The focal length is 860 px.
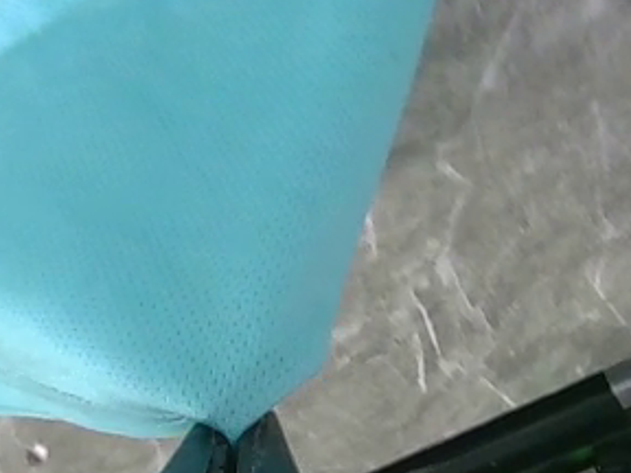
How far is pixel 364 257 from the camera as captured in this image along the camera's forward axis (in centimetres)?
27.4

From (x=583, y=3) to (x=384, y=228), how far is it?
8.3 cm

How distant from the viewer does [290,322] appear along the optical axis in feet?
0.452

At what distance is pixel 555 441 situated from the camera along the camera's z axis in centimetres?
30.0

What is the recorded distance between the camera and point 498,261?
0.273 metres

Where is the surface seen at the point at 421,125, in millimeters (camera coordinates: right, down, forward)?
(30, -31, 253)

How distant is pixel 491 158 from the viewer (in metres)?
0.258

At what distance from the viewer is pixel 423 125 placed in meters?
0.253

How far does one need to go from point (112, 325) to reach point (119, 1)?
9.8 cm

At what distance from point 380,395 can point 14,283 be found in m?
0.167

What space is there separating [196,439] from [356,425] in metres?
0.187

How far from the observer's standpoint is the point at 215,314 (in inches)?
5.37

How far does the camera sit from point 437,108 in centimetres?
25.1

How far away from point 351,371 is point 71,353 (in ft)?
0.533

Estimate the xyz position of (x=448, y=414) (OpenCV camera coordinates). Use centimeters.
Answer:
(4.6, 6.3, 30.2)

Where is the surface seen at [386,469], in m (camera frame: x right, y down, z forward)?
(0.026, 0.086, 0.314)

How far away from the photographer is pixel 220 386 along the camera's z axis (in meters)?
0.133
